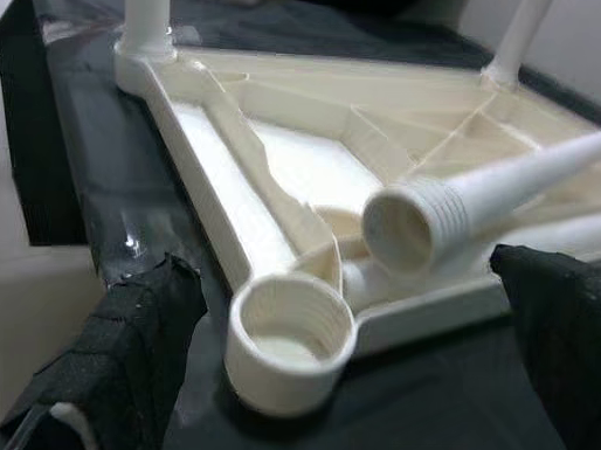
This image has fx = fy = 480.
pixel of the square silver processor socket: not visible
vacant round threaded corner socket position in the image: <290, 339>
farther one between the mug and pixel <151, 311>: mug not visible
